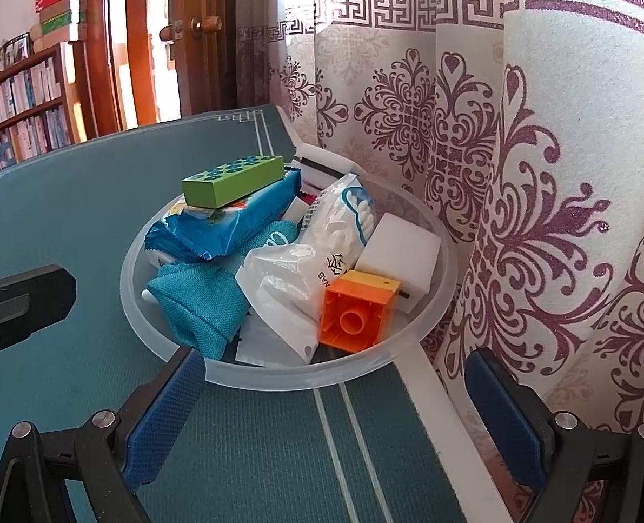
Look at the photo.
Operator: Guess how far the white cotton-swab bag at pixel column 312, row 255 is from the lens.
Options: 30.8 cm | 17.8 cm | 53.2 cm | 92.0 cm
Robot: 17.8 cm
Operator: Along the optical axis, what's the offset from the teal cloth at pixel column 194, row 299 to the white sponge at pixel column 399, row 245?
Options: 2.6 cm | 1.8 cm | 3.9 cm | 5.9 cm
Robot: 3.9 cm
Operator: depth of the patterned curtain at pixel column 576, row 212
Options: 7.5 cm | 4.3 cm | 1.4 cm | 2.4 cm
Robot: 7.5 cm
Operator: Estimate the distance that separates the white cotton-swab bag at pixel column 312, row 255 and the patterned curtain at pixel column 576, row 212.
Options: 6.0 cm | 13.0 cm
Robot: 13.0 cm
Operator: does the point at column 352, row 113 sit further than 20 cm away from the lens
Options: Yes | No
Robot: Yes
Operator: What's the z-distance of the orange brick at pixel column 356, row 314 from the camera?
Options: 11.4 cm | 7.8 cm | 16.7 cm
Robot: 16.7 cm
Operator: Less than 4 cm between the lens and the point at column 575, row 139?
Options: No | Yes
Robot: No
